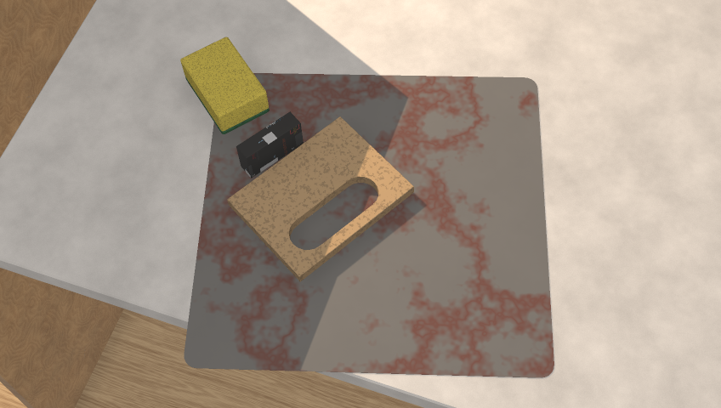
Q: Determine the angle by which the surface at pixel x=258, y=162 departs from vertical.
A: ~0°
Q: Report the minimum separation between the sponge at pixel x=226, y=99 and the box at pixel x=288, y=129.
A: ~0.041 metres
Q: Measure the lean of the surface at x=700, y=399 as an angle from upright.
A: ~90°
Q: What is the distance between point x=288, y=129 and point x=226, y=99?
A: ~0.086 metres
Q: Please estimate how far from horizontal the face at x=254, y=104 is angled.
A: ~90°
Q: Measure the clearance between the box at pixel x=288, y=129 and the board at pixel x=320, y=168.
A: ~0.006 metres
